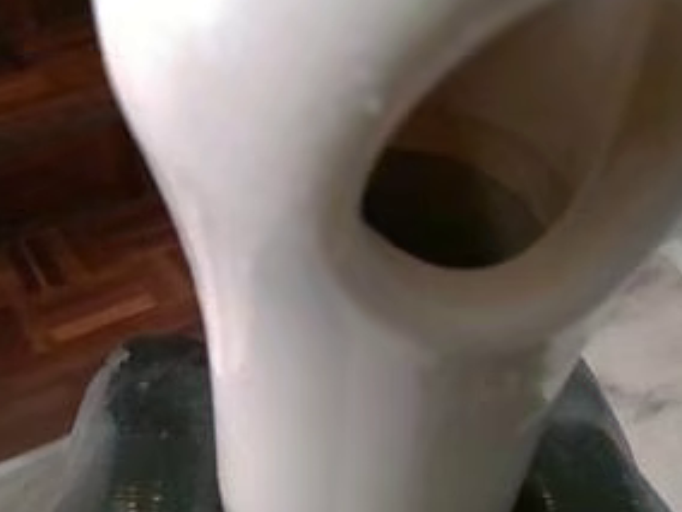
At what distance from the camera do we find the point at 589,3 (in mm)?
64

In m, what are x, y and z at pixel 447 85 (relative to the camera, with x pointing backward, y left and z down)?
(-0.066, -0.007, -0.011)

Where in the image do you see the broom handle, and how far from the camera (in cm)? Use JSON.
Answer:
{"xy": [351, 472], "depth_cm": 5.9}

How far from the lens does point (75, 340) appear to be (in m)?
0.996

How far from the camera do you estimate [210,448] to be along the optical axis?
0.232ft

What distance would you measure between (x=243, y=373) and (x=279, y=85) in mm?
17

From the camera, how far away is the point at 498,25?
0.062 metres

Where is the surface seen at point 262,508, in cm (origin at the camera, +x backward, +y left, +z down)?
(-6.3, 0.5, 1.7)

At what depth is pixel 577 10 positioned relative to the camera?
0.064 m

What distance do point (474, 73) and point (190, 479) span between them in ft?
0.111

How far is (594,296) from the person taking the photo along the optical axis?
0.207 feet

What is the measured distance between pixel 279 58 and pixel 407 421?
0.023 m

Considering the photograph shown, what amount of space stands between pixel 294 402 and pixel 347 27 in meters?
0.022

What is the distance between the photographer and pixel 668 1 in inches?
2.51

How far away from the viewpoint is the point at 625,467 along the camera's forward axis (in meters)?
0.074
